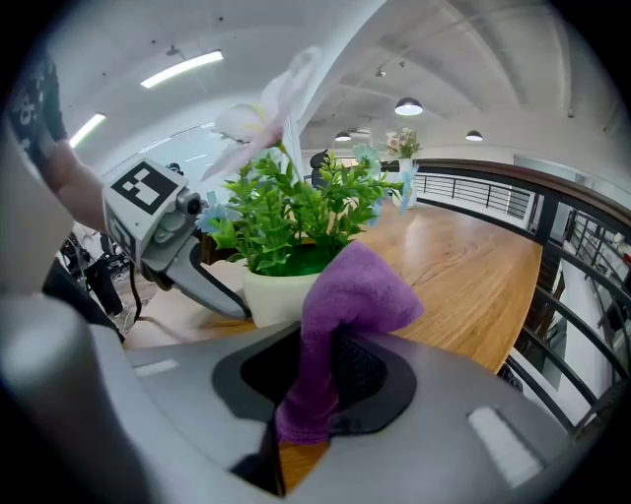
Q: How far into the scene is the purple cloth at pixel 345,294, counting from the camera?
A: 9.8 centimetres
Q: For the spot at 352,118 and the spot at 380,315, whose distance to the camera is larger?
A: the spot at 352,118
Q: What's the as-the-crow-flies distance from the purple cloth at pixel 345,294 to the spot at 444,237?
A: 37.0 centimetres
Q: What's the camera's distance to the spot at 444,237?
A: 30.7 centimetres
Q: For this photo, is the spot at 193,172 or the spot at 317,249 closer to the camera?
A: the spot at 317,249
